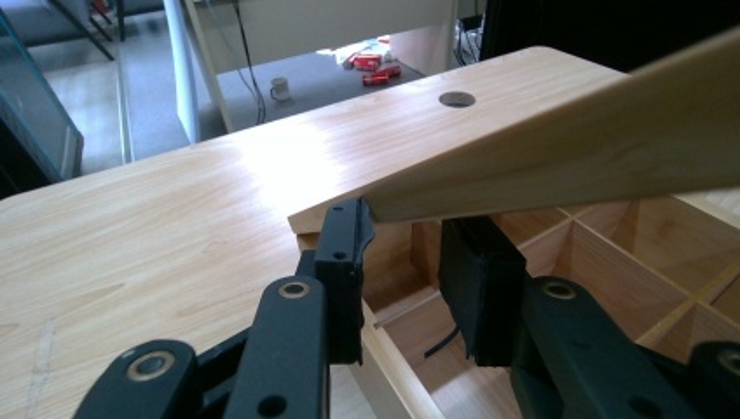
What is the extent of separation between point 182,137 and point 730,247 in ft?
6.428

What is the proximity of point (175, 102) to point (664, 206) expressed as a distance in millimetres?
2314

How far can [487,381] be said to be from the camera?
226mm

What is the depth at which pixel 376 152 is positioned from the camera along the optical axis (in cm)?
42.7

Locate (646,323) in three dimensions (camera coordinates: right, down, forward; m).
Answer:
(0.152, 0.063, 0.206)

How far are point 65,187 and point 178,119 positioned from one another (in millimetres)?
1713

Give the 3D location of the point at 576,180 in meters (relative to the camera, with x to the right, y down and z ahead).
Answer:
(0.029, -0.004, 0.052)

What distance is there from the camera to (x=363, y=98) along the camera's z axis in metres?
0.532

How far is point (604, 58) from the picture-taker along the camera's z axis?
4.313ft

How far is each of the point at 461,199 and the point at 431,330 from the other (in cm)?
16.0

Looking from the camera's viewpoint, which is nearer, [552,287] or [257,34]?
[552,287]

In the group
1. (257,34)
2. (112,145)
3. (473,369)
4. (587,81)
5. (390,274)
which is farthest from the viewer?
(112,145)

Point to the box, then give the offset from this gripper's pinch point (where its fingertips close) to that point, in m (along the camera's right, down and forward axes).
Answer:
[609,262], offset (0.128, 0.023, 0.102)

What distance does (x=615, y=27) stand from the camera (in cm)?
124.6

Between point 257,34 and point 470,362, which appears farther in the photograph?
point 257,34

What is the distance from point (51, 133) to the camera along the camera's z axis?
1397 mm

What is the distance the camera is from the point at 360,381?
8.83 inches

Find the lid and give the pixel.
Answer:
[557, 149]

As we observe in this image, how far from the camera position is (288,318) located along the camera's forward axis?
0.062 m
